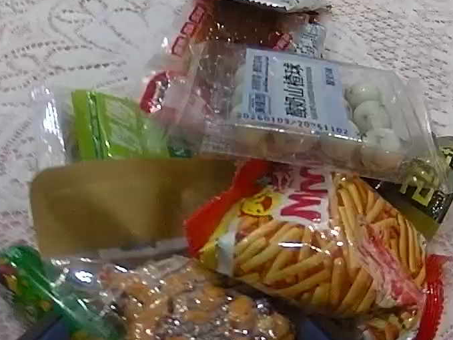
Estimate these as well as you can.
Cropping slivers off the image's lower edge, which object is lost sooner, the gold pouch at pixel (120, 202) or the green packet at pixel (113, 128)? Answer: the gold pouch
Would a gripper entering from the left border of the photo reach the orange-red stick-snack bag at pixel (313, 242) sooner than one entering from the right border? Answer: no
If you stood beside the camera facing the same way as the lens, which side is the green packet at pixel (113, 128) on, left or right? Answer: left
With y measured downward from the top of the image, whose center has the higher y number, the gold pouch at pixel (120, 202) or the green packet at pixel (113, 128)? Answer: the gold pouch
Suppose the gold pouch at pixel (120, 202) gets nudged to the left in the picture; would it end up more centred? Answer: no
